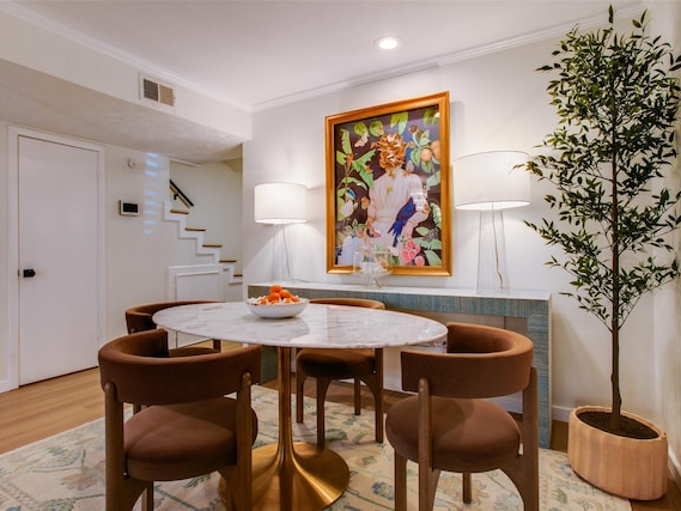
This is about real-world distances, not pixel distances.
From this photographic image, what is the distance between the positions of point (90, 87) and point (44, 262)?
1.73 metres

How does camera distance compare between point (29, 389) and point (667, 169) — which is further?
point (29, 389)

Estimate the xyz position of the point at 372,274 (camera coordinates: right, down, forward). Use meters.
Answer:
(0.24, 0.15, 2.88)

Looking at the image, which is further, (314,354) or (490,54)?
(490,54)

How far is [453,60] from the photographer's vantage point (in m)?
2.84

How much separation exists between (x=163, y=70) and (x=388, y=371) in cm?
300

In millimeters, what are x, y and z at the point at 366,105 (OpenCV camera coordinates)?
(219, -1253, 3192)

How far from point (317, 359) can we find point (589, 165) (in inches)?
67.7

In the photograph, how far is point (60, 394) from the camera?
2999 millimetres

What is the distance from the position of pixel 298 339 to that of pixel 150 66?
2688 mm

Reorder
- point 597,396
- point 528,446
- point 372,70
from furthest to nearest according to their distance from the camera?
1. point 372,70
2. point 597,396
3. point 528,446

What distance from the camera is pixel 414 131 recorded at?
9.67ft

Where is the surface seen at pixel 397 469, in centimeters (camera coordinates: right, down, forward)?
(20, 75, 133)

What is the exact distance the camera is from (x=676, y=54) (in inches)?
72.8

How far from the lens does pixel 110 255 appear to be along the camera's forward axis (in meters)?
3.79

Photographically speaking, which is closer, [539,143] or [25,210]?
[539,143]

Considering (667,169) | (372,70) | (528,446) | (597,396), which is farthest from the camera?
(372,70)

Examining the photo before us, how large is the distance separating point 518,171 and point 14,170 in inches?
153

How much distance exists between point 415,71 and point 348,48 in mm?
591

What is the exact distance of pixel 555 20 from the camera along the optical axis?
245cm

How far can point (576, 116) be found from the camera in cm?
184

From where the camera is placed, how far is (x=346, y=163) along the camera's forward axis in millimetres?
3250

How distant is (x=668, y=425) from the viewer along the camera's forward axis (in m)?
2.01
